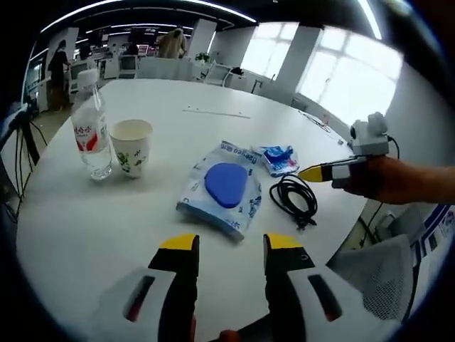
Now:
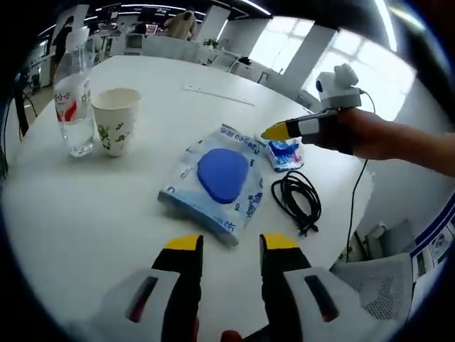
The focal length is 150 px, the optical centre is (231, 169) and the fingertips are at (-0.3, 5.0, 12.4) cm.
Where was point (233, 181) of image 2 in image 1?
[235, 189]
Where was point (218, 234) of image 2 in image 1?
[227, 232]
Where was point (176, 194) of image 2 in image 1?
[191, 204]
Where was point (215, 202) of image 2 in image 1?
[222, 207]
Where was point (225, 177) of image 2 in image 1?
[228, 186]
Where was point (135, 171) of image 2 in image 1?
[153, 188]
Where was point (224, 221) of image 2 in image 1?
[231, 221]
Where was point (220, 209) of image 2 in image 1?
[227, 212]
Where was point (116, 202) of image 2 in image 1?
[141, 215]
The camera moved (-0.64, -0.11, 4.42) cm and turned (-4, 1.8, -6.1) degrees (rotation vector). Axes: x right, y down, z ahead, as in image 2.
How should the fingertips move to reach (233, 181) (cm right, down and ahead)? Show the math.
Same point in image 1: (235, 189)
Lens distortion: small
Corrected for the turn = (235, 189) rotated by (4, -1.8, 6.1) degrees = (229, 178)
Disparity in x = 229 − 233 = -4 px, too small to triangulate
Depth ≈ 21.8 cm
Right of the camera = (x − centre x) × depth ÷ focal length = (233 − 231) × 21.8 ÷ 150 = 0.3 cm
Down from the camera = (y − centre y) × depth ÷ focal length = (181 − 169) × 21.8 ÷ 150 = 1.7 cm
Offset = (right, down, depth) − fingertips = (0.3, 1.7, 21.8) − (-0.3, 5.0, 12.4) = (0.6, -3.3, 9.4) cm
Between the fingers? no
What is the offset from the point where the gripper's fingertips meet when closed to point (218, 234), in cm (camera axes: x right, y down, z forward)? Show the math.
Same point in image 1: (227, 232)
Lens distortion: small
Corrected for the turn = (227, 232) rotated by (4, -1.8, 6.1) degrees = (216, 219)
Disparity in y = 219 − 234 = -15 px
Pixels from centre = 219 − 169 = 50 px
Depth = (focal length × move down − pixels from centre × move ahead) ÷ disparity = (150 × (-0.11) − 50 × 4.42) ÷ (-15) = (-16.5 − 221) ÷ (-15) = -237.5 ÷ (-15) = 15.8 cm
Right of the camera ≈ -1.5 cm
Down from the camera ≈ 7.4 cm
Offset = (right, down, depth) − fingertips = (-1.5, 7.4, 15.8) − (-0.3, 5.0, 12.4) = (-1.2, 2.4, 3.4) cm
Between the fingers? no
